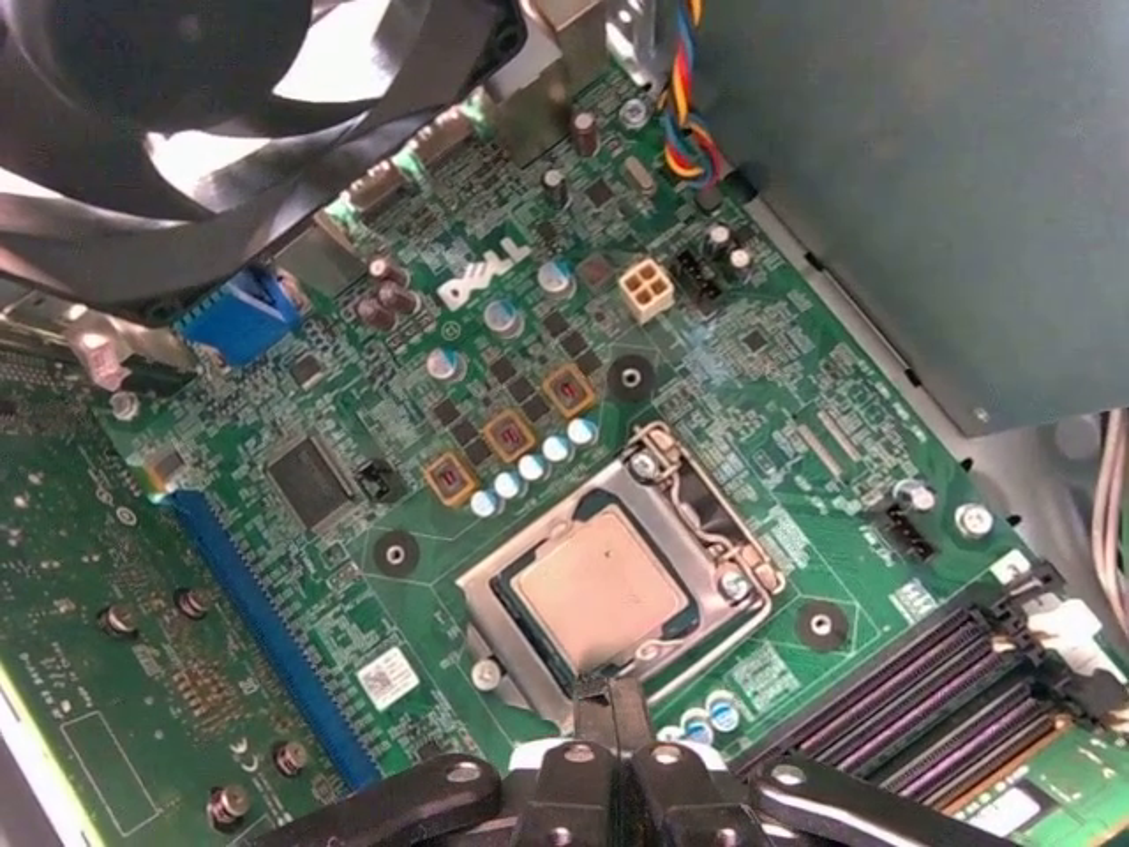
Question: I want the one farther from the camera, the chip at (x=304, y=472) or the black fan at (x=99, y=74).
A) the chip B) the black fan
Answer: A

